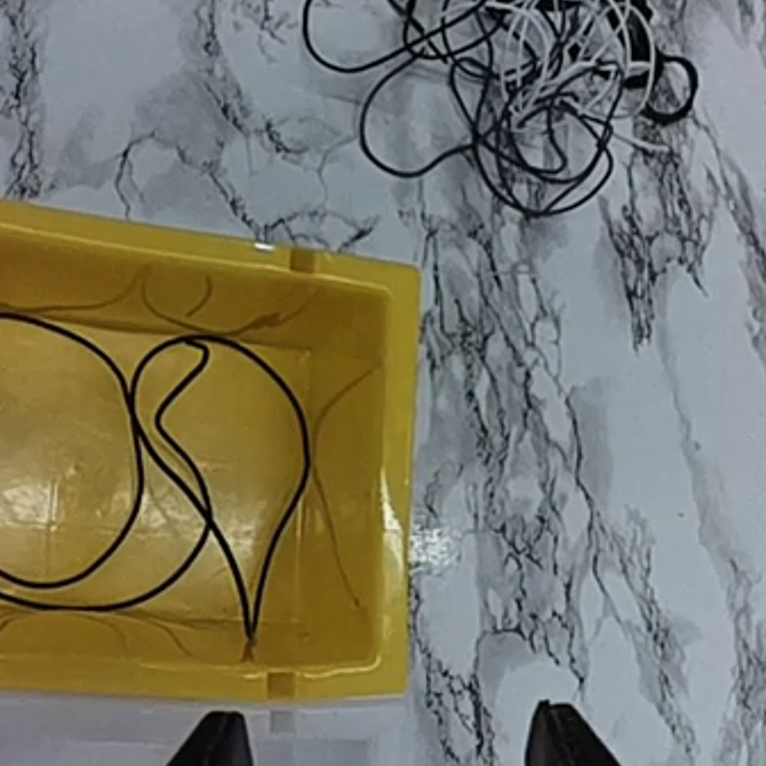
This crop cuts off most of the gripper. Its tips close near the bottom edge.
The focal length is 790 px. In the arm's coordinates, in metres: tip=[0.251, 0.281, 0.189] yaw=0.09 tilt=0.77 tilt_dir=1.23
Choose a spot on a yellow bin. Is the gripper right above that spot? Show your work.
Yellow bin: at (21, 452)
Spot straight below the gripper: (217, 629)
Error right in the picture ≈ -0.061 m
Error up in the picture ≈ 0.053 m
Picture right, in the arm's axes = (cos(yaw), sin(yaw)) = (cos(0.09), sin(0.09)) = (0.996, 0.090)
Picture up, in the arm's axes = (-sin(yaw), cos(yaw)) = (-0.090, 0.996)
Move = error right × picture right + error up × picture up = -0.061 × (0.996, 0.090) + 0.053 × (-0.090, 0.996) = (-0.066, 0.047) m
New position = tip + move = (0.251, 0.281) + (-0.066, 0.047) = (0.185, 0.328) m
Length of the move = √((-0.066)² + 0.047²) = 0.081 m
Lined up (within 0.02 m)? 0.081 ≥ 0.02, so no
